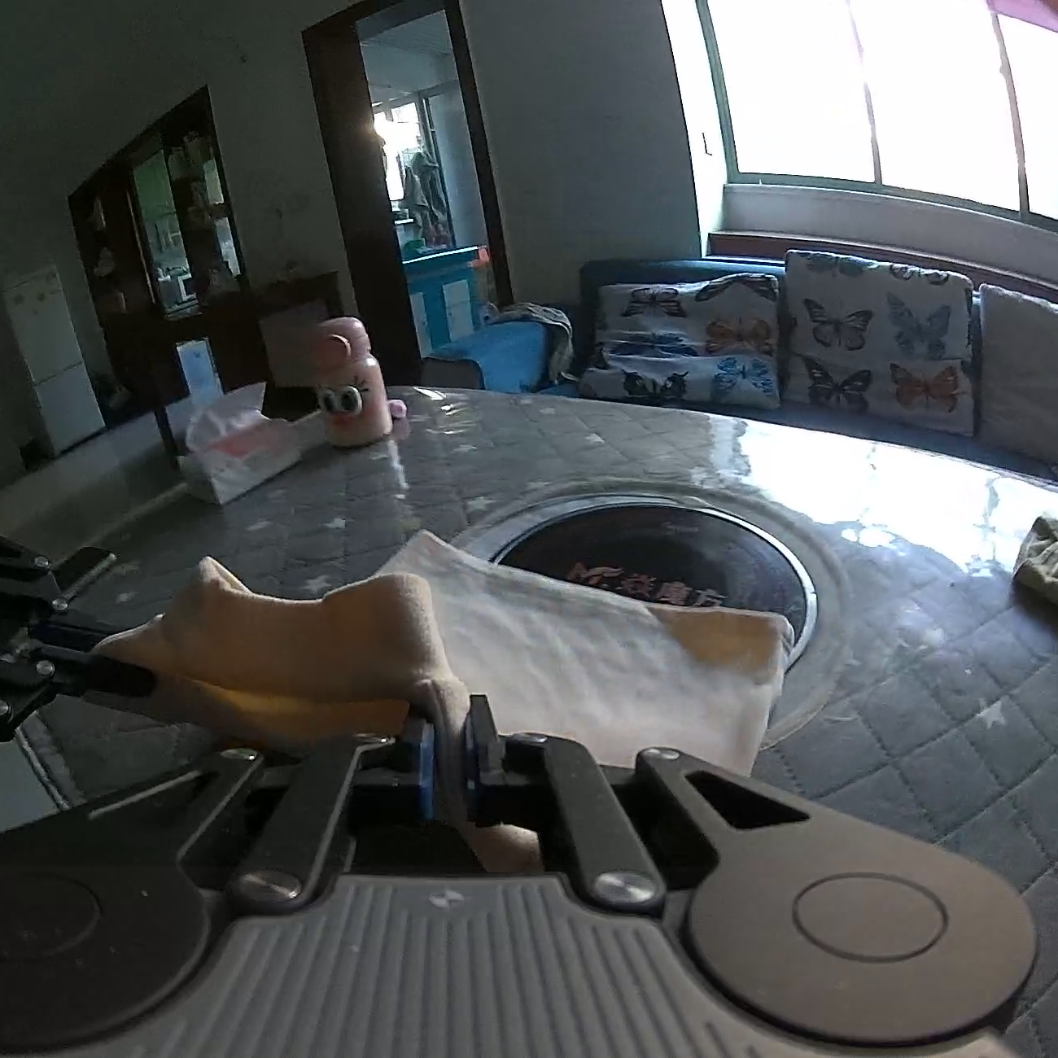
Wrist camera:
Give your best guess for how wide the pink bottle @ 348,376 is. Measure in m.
That'd be about 0.080 m.
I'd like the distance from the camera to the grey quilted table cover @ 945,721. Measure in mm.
Roughly 241 mm.
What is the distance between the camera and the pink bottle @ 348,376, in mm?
It's 674 mm away.
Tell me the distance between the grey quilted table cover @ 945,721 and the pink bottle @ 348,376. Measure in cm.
Roughly 65.8 cm in a straight line.
